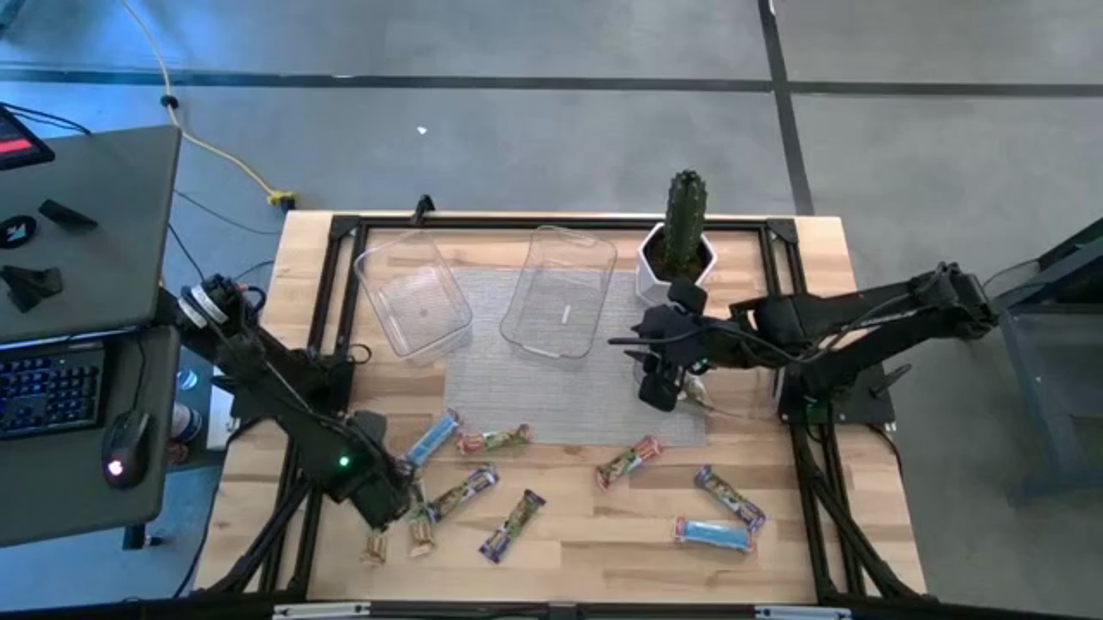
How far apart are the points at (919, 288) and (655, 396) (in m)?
0.34
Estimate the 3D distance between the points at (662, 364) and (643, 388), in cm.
4.7
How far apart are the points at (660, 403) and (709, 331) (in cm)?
16.0
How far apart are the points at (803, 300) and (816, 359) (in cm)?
29.0
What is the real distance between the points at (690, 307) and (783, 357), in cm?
17.4
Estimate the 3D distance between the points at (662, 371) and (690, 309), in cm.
9.9
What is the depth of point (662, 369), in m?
0.78
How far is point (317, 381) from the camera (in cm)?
91.7
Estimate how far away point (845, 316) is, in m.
0.65
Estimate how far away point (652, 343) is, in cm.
72.0
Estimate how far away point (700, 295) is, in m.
0.81
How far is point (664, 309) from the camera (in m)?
0.73
